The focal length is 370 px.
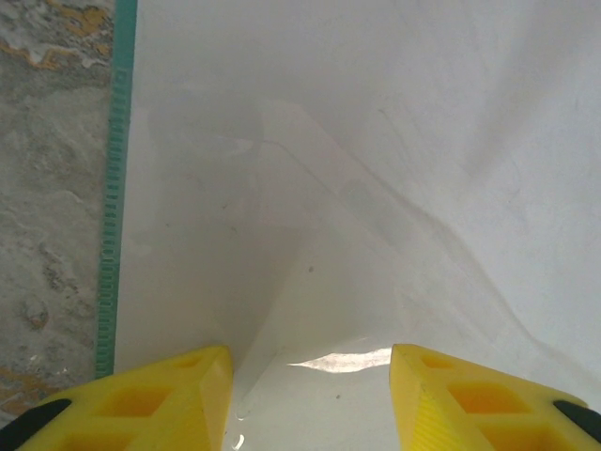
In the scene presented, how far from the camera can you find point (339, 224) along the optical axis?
0.095 m

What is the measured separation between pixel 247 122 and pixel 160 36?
2.5 cm

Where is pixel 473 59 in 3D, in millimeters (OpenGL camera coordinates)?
(46, 45, -99)

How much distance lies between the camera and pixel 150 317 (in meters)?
0.085

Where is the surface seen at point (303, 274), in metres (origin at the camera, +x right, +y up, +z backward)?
(0.000, -0.012, -0.093)

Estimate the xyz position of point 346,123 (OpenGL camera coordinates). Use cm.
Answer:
(1.0, 2.5, -9.1)

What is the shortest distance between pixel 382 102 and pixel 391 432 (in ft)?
0.314

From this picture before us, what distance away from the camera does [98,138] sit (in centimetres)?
7.6

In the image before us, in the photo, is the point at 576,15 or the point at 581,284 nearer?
the point at 576,15

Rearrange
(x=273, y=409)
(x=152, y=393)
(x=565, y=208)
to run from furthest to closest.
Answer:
1. (x=565, y=208)
2. (x=273, y=409)
3. (x=152, y=393)

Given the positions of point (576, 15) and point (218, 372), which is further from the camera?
point (576, 15)

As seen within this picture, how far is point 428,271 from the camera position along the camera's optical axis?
104mm

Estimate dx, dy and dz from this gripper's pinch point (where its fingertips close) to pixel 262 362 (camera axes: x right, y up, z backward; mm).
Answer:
(-12, 0, -2)

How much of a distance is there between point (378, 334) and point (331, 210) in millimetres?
38

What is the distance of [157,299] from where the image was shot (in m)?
0.085

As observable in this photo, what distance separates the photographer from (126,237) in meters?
0.081

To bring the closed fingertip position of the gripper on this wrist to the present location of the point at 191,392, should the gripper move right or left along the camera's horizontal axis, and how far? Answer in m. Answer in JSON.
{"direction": "left", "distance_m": 0.022}

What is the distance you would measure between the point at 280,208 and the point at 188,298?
0.030 metres

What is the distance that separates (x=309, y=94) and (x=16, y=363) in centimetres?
8.8

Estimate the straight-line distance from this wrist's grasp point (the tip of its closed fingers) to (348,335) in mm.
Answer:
14

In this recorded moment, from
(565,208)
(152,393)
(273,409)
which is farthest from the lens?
(565,208)

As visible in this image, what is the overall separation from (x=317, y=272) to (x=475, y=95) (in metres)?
0.065

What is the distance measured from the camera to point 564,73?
4.30 inches

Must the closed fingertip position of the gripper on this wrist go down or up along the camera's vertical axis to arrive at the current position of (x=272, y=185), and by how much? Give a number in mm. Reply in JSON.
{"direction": "up", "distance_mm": 45}

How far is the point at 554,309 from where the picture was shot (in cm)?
12.6

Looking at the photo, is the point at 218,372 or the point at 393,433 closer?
the point at 218,372

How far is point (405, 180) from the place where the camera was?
9.9cm
